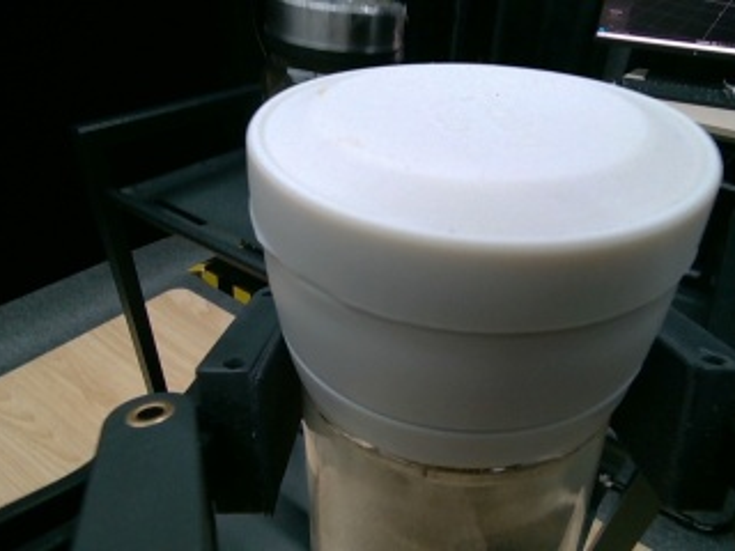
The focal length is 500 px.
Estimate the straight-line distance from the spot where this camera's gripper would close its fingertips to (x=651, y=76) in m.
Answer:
1.823

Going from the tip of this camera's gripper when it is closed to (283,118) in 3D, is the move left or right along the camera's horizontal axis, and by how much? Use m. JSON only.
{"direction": "left", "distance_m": 0.028}

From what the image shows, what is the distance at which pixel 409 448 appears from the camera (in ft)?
0.215

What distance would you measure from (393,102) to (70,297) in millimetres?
1689

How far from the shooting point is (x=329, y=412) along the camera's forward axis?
0.071m

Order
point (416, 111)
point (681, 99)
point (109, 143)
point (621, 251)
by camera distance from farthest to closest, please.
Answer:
point (681, 99), point (109, 143), point (416, 111), point (621, 251)

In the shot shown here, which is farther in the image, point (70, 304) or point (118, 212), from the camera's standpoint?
point (70, 304)

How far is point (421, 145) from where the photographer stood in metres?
0.061

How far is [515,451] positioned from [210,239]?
209 mm

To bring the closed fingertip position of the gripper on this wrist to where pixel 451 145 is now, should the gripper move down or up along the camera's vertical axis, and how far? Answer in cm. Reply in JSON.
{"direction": "up", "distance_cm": 2.3}

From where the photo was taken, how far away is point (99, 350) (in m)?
0.596

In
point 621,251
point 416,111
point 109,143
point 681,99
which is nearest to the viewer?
point 621,251

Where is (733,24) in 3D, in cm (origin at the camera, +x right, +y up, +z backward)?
(109.7, 75.4, -141.1)

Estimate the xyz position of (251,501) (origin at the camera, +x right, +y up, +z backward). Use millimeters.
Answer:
(-17, -33, -75)

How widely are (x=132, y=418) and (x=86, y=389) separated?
559mm

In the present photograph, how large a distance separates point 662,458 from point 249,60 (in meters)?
1.610

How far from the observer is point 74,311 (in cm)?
147.3

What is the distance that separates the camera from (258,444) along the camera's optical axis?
7.2 cm

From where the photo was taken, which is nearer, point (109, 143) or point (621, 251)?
point (621, 251)

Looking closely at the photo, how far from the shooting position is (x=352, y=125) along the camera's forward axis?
6.6 cm

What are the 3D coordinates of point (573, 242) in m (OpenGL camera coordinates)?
(0.020, 0.003, -0.047)

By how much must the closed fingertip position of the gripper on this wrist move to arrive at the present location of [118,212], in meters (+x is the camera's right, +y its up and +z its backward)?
(-0.148, 0.040, -0.162)

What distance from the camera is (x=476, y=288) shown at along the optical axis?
0.049m

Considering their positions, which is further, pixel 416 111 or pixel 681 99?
pixel 681 99

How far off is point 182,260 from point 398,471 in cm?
174.6

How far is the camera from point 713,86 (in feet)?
4.867

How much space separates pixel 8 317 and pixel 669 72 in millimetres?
2158
